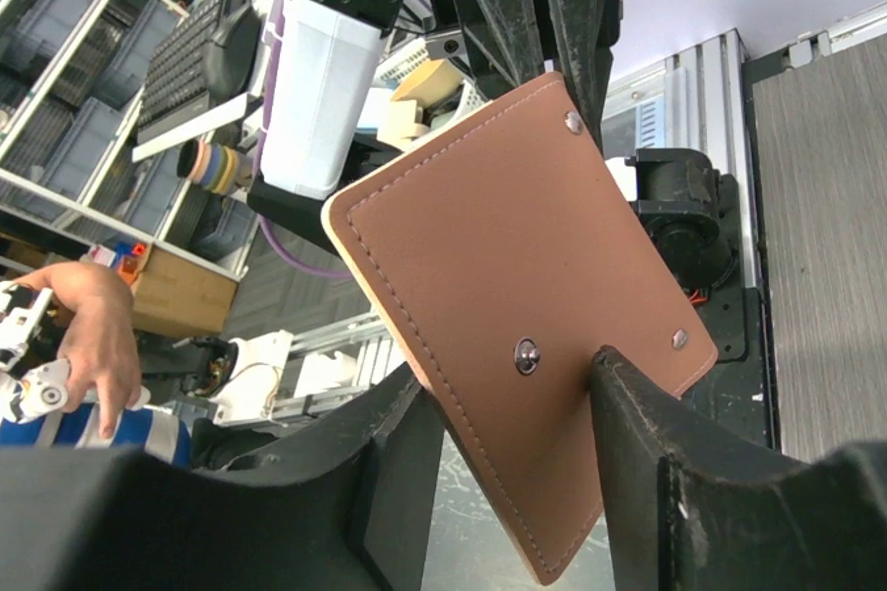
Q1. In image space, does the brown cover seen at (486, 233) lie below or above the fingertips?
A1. above

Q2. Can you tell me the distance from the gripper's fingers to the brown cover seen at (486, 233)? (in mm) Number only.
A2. 37

